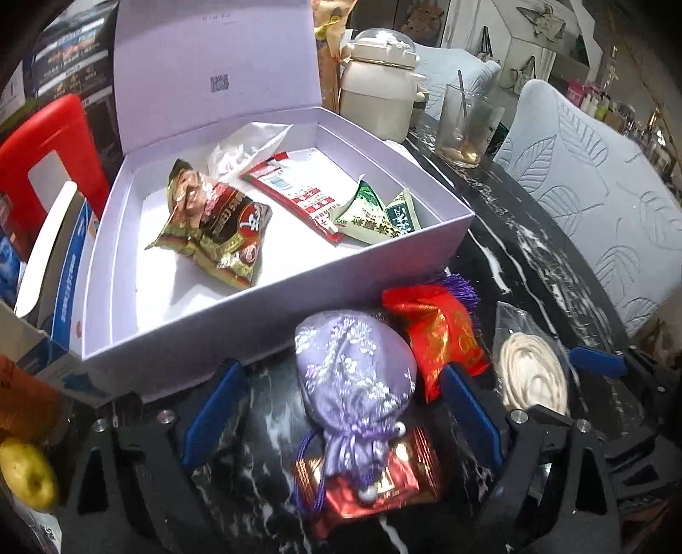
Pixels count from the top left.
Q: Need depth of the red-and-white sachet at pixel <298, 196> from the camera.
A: Approximately 20.5 cm
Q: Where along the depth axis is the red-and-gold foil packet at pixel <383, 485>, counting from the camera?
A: Approximately 9.3 cm
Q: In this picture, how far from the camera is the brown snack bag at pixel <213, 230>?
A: Approximately 13.4 cm
